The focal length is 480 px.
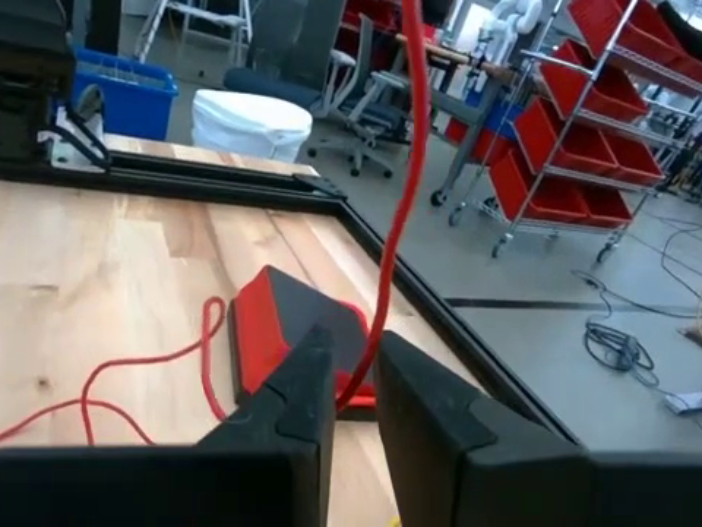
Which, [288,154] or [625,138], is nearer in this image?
[288,154]

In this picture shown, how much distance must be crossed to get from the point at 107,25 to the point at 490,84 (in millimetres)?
2338

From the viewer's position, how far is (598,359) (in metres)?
2.270

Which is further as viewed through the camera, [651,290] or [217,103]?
[651,290]

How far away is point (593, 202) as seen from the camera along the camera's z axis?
3.360 metres

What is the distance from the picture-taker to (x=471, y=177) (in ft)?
11.953

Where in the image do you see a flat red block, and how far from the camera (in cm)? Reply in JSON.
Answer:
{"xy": [281, 330], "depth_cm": 29.2}

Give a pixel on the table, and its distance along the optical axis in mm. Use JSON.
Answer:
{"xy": [120, 387], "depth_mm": 272}

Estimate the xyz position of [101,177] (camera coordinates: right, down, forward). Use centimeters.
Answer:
(-25.7, -8.8, 46.6)

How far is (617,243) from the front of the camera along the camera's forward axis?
3.658 meters

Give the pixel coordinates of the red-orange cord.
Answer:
(370, 344)

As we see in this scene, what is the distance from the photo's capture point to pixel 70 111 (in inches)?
17.76

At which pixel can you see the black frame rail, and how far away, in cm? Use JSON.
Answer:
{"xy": [208, 163], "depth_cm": 58.2}

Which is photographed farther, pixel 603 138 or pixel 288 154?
pixel 603 138

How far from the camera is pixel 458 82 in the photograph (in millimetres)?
3850

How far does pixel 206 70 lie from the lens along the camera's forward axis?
388.5cm

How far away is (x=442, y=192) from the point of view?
3.492 metres

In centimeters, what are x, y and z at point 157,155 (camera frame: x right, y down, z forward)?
(-25.2, -13.9, 59.3)

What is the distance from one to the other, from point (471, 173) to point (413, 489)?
12.265 ft

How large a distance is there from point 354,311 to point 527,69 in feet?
10.036

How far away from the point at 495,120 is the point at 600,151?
2.219 ft
